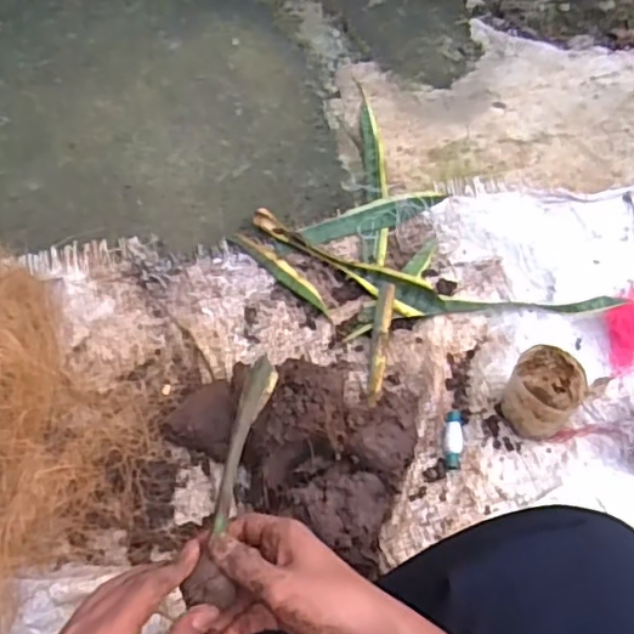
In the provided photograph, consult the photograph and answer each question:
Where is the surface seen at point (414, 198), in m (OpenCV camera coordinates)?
(0.115, -0.139, 0.811)

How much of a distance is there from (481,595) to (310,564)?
112 millimetres

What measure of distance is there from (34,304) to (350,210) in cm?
36.6

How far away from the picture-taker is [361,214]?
2.725ft

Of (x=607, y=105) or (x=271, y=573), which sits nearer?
(x=271, y=573)

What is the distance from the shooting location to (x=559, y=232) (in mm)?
825

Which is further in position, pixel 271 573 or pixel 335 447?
pixel 335 447

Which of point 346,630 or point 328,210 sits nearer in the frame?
point 346,630

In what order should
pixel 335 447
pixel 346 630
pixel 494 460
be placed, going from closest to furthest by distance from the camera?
pixel 346 630, pixel 335 447, pixel 494 460

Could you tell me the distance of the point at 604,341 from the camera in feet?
2.50

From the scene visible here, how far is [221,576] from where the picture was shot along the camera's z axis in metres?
0.46

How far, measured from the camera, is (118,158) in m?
0.89

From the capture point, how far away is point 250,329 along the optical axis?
2.543ft

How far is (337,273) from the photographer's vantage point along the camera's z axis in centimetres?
80.7

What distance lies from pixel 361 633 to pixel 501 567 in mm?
105

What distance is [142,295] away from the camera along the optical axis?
0.79 m

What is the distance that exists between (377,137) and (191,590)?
62.1 centimetres

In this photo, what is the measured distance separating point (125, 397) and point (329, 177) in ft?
1.20

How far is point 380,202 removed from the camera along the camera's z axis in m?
0.83

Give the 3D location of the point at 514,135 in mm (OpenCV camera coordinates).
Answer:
(258, -237, 899)

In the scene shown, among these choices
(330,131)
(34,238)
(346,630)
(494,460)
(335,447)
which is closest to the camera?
(346,630)

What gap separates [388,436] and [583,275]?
32.2 centimetres

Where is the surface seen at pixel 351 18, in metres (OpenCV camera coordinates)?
(0.051, -0.436, 1.016)
